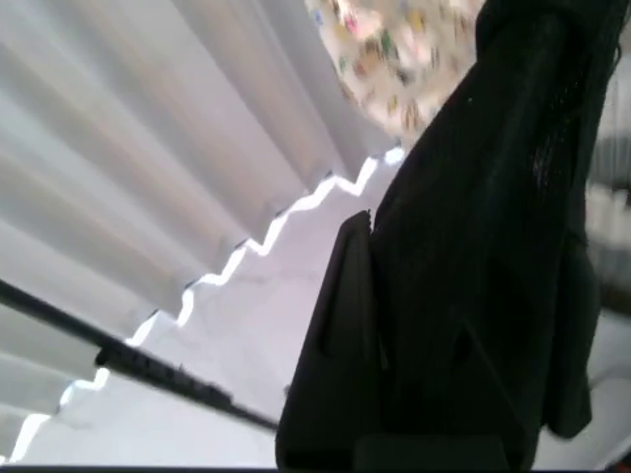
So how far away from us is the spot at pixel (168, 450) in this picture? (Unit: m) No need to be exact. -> Looks like 1.25 m.
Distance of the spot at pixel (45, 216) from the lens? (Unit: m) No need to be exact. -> I'd say 1.13 m.
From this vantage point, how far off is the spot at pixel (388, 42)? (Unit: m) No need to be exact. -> Approximately 0.50 m.
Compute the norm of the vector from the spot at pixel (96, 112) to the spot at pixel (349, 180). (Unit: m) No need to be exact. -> Best guess: 0.82 m.
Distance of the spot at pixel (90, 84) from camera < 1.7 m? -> yes
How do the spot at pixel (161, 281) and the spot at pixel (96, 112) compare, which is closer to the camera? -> Going with the spot at pixel (96, 112).
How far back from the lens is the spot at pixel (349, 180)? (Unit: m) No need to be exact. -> 1.55 m, roughly.
